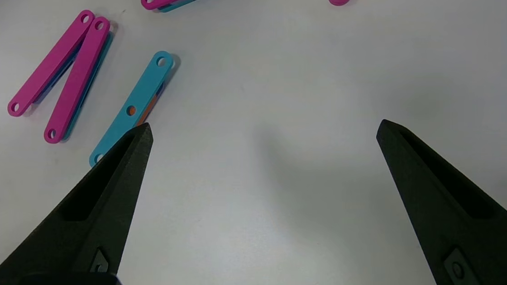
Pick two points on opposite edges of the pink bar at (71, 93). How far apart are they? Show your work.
True size ≈ 12.8 cm
Edges: (50, 143), (104, 18)
Size in the image = sqrt((104 - 50)^2 + (143 - 18)^2) = 136 px
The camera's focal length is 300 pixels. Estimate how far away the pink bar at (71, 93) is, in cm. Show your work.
Distance from the camera = focal length * true size / size in the image = 300 * 12.8 / 136 = 28.2 cm
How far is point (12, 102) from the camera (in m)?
0.289
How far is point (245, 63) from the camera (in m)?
0.249
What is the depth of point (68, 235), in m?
0.071
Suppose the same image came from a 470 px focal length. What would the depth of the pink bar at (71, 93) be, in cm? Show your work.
Distance from the camera = focal length * true size / size in the image = 470 * 12.8 / 136 = 44.2 cm
